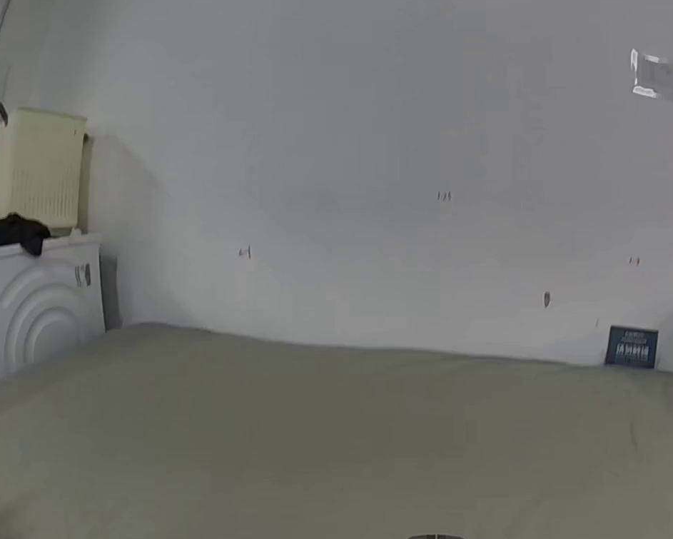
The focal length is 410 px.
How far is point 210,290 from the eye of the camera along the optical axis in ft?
4.66

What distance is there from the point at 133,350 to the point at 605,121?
1533 millimetres

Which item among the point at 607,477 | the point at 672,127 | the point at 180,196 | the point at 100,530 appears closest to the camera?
the point at 100,530

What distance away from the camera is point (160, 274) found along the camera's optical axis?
4.861ft

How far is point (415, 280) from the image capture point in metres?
1.20

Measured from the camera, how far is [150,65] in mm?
1460

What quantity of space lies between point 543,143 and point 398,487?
1037mm

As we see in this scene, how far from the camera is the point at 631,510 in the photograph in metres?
0.35

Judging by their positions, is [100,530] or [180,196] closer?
[100,530]

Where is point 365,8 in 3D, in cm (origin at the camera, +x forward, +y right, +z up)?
(120.2, 4.0, 87.2)

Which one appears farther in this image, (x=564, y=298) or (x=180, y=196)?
(x=180, y=196)

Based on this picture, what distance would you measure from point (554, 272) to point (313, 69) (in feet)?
3.26

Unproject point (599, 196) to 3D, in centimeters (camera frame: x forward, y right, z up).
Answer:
(102.3, 75.1, 25.4)

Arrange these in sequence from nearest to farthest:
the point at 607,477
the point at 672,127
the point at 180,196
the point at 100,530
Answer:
the point at 100,530
the point at 607,477
the point at 672,127
the point at 180,196

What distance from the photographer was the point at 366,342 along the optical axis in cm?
125.7

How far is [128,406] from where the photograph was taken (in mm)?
724

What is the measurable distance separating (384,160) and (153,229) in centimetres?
88.6

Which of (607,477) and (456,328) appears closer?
(607,477)

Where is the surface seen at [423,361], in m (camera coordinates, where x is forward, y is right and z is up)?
(1.023, 0.225, -0.239)

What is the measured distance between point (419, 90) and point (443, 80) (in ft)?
0.26

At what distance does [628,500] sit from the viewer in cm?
36.9

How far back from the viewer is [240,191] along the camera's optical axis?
4.459ft

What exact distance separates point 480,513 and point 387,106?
112.7 centimetres
